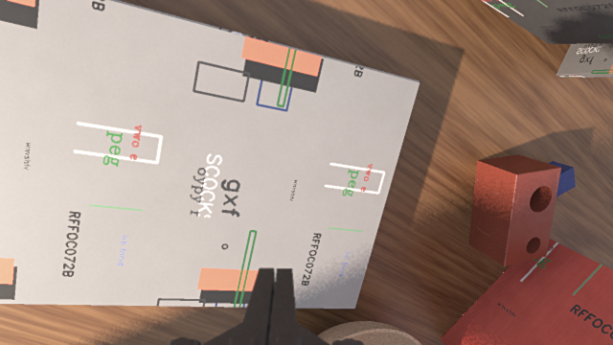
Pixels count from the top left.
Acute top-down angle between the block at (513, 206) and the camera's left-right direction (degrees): 88 degrees
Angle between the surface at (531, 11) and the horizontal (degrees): 90 degrees
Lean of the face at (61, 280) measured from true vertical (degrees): 90 degrees
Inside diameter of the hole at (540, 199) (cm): 2 centimetres
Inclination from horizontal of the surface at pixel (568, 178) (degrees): 0 degrees
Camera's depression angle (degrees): 65 degrees
